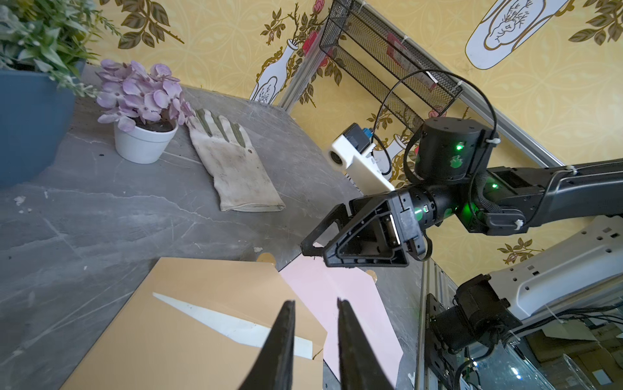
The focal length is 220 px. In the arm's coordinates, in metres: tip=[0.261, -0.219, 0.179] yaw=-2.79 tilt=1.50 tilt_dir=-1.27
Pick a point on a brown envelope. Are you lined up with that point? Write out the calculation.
Brown envelope: pixel (156, 350)
Going straight down, the gripper lands: below the image
Gap right in the image ~ -0.044 m
Gap up in the image ~ 0.035 m
Image right, in the arm's axes = (cos(yaw), sin(yaw)) = (cos(-2.79), sin(-2.79)) = (-0.939, -0.344)
Image up, in the arm's axes = (-sin(yaw), cos(yaw)) = (0.344, -0.939)
Move = gap right * image right + gap up * image up = -0.044 * (-0.939, -0.344) + 0.035 * (0.344, -0.939) = (0.053, -0.018) m
Target = tip + move = (0.261, -0.219) + (0.053, -0.018) = (0.314, -0.237) m
Length of the move = sqrt(0.053**2 + (-0.018)**2) = 0.056 m
Lined up (within 0.02 m)? 0.056 >= 0.02, so no
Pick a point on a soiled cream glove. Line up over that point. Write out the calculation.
Soiled cream glove: pixel (221, 142)
Going straight down, the gripper lands: below the image
Gap right in the image ~ -0.111 m
Gap up in the image ~ 0.353 m
Image right, in the arm's axes = (cos(yaw), sin(yaw)) = (cos(-2.79), sin(-2.79)) = (-0.939, -0.344)
Image up, in the arm's axes = (-sin(yaw), cos(yaw)) = (0.344, -0.939)
Move = gap right * image right + gap up * image up = -0.111 * (-0.939, -0.344) + 0.353 * (0.344, -0.939) = (0.226, -0.293) m
Target = tip + move = (0.261, -0.219) + (0.226, -0.293) = (0.487, -0.512) m
Length of the move = sqrt(0.226**2 + (-0.293)**2) = 0.370 m
Lined up before moving (within 0.02 m)? 0.370 >= 0.02, so no
